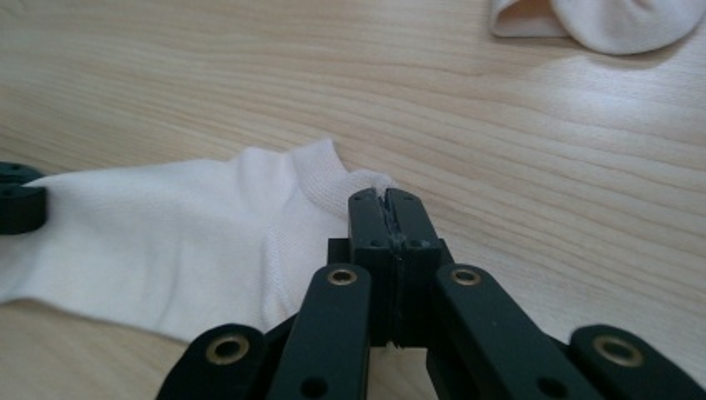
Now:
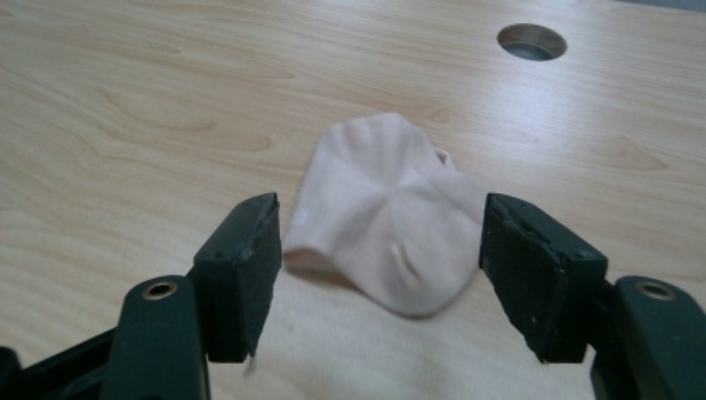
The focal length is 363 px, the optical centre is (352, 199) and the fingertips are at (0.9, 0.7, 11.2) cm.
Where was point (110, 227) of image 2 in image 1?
[317, 33]
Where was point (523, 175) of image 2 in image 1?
out of view
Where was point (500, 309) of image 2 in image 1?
out of view
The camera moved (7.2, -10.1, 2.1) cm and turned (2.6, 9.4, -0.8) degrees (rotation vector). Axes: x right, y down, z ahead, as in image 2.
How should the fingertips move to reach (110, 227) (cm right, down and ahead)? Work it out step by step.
Same point in image 1: (317, 33)
Lens distortion: small
Without the rotation = (317, 33) rotated by (-2.6, -9.4, 0.8) degrees = (259, 47)
Shift in y = 47 - 227 = -180 px
Pixels from centre = 47 - 199 = -152 px
Depth = (focal length * move down - pixels from centre * move ahead) / shift = (363 * (-10.1) - (-152) * 2.1) / (-180) = (-3666.3 - (-319.2)) / (-180) = -3347.1 / (-180) = 18.6 cm
Right of the camera = (x - centre x) * depth / focal length = (110 - 352) * 18.6 / 363 = -12.4 cm
Down from the camera = (y - centre y) * depth / focal length = (227 - 199) * 18.6 / 363 = 1.4 cm
Offset = (right, down, depth) - fingertips = (-12.4, 1.4, 18.6) - (0.9, 0.7, 11.2) = (-13.3, 0.7, 7.4) cm
Between the fingers? no
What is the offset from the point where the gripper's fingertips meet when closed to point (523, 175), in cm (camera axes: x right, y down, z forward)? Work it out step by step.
Same point in image 1: out of view, so can't triangulate
Estimated depth ≈ 19.6 cm
Right of the camera = (x - centre x) * depth / focal length = (523 - 352) * 19.6 / 363 = 9.2 cm
Down from the camera = (y - centre y) * depth / focal length = (175 - 199) * 19.6 / 363 = -1.3 cm
Offset = (right, down, depth) - fingertips = (9.2, -1.3, 19.6) - (0.9, 0.7, 11.2) = (8.3, -2.0, 8.4) cm
Between the fingers? no
